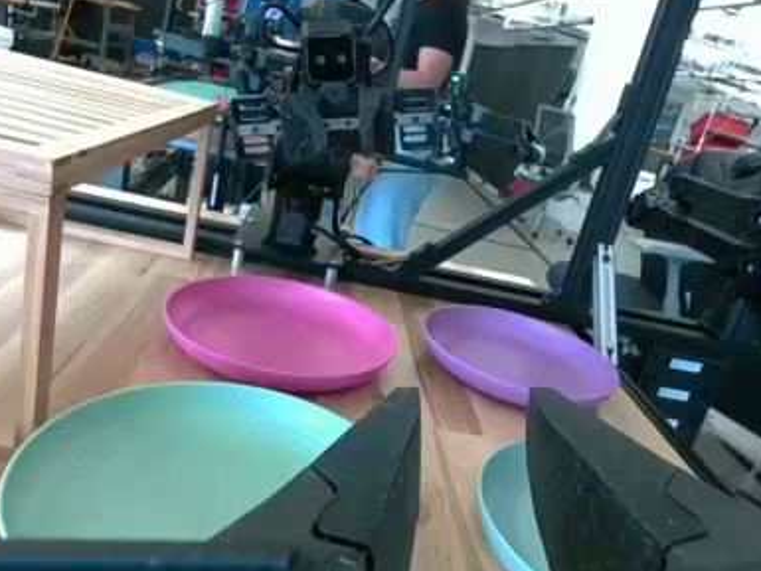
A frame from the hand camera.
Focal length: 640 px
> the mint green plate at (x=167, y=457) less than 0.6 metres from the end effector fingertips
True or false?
true
